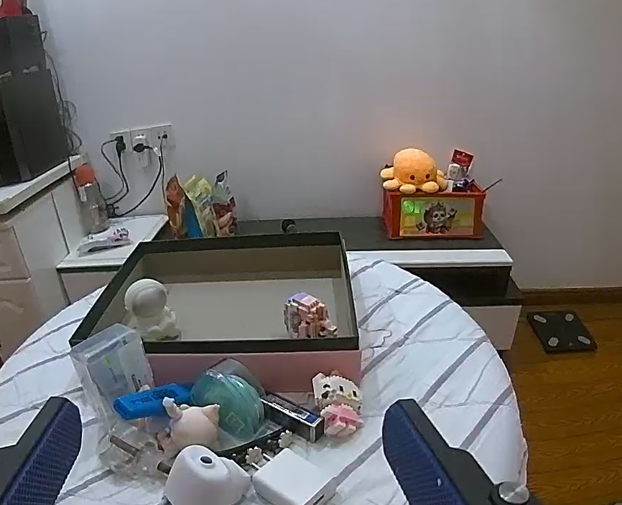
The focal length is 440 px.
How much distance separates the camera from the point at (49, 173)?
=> 127.2 cm
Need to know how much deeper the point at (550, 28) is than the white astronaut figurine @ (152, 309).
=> 84.0 cm
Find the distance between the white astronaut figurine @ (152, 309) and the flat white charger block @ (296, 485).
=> 25.5 cm
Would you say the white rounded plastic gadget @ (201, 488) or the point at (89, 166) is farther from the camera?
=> the point at (89, 166)
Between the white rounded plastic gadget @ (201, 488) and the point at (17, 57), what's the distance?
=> 146.2 cm
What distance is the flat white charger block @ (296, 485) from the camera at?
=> 27.8 cm
